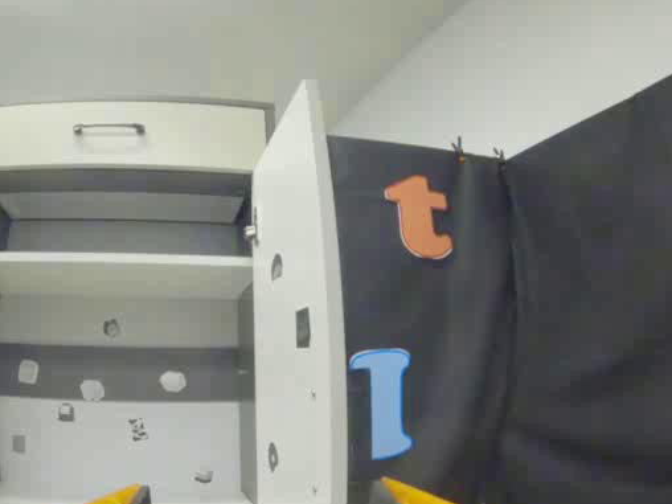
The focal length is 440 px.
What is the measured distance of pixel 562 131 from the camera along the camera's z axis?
3.679ft

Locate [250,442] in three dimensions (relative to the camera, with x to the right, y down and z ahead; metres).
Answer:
(-0.135, 0.363, 0.639)

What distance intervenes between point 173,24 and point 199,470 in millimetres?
2054

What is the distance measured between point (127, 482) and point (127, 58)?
7.032ft

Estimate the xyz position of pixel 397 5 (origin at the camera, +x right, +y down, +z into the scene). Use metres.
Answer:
(0.365, -1.362, 1.727)

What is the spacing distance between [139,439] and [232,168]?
0.60 metres

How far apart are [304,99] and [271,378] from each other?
1.212 ft

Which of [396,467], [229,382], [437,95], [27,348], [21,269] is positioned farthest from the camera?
[437,95]

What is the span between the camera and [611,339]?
86.1 centimetres

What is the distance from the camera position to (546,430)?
0.94 meters

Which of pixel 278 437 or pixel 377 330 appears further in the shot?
pixel 377 330

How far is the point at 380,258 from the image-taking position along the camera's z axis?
3.668 ft

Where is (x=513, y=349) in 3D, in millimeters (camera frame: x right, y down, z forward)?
(531, 298, 1136)

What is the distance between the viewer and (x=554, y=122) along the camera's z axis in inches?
47.20

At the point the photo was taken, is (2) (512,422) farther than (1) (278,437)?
Yes

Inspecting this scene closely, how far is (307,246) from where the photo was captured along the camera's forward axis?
0.40 m

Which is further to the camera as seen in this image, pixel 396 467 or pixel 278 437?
pixel 396 467

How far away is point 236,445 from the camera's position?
0.76 meters

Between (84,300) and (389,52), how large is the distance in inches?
81.44

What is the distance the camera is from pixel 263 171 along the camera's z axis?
1.959 feet

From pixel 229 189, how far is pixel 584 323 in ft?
3.01

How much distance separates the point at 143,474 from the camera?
2.146 feet

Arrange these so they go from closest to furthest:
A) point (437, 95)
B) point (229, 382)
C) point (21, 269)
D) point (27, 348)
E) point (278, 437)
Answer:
point (278, 437) < point (21, 269) < point (27, 348) < point (229, 382) < point (437, 95)
